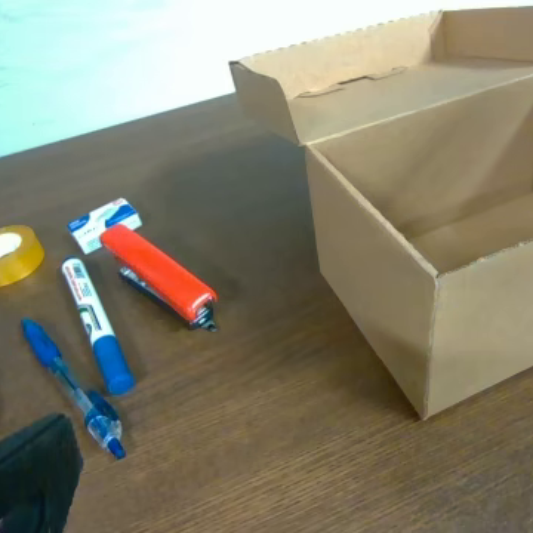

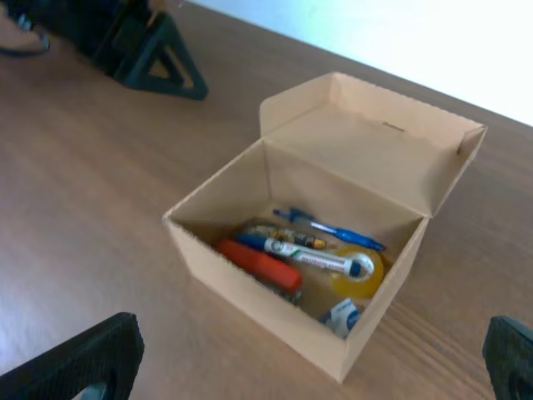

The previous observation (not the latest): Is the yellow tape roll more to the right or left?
left
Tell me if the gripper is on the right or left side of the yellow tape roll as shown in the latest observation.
left
